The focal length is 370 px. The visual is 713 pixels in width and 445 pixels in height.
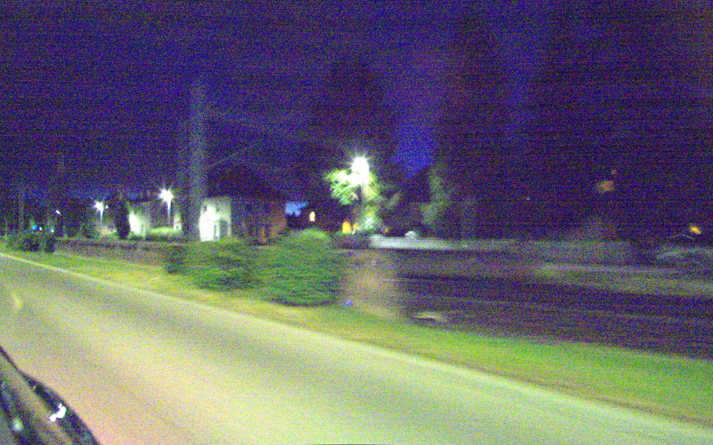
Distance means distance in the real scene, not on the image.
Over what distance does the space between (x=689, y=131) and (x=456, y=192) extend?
10314 mm

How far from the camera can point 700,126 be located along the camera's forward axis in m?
14.7

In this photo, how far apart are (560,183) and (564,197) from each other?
170 centimetres

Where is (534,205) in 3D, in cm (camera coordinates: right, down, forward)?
(1054, -85, 2132)

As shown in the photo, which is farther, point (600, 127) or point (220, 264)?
point (600, 127)

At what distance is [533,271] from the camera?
1265 cm

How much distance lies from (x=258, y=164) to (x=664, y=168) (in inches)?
667

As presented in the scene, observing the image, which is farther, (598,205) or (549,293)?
(598,205)

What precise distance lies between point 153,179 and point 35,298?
21907mm

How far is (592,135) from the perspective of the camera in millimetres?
21191

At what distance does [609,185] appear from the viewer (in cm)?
1731

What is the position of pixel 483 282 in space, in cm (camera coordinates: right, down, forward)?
(465, 210, 1301)

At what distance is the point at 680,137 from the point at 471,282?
14498 millimetres

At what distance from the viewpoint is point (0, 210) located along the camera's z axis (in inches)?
1623

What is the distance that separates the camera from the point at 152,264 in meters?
12.8

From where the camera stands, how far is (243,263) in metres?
8.07

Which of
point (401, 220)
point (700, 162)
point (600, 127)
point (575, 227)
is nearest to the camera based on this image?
point (700, 162)

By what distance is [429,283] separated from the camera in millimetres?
13360

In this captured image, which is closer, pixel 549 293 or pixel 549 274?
pixel 549 293

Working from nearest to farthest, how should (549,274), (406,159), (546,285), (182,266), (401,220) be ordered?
(182,266), (546,285), (549,274), (406,159), (401,220)

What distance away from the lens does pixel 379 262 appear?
640 cm

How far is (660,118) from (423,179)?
27.6m

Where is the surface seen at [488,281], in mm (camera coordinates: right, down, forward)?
(4758, 2034, 12857)
